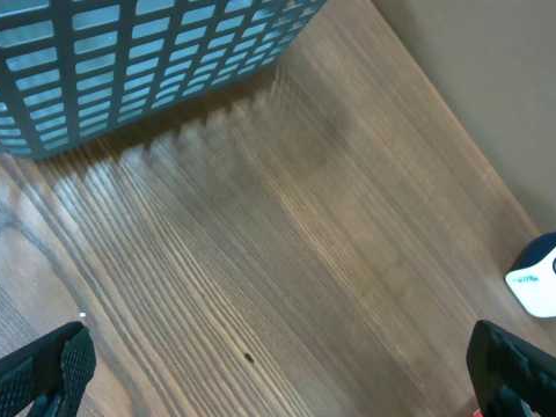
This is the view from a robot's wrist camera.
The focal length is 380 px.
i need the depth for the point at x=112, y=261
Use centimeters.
36.7 cm
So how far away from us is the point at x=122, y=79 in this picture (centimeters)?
28.2 cm
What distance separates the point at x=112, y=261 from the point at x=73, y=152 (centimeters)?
11.8 cm
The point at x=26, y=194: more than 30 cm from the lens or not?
Yes
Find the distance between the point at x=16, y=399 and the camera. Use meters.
0.070 m
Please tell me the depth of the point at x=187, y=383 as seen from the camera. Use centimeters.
36.3 cm
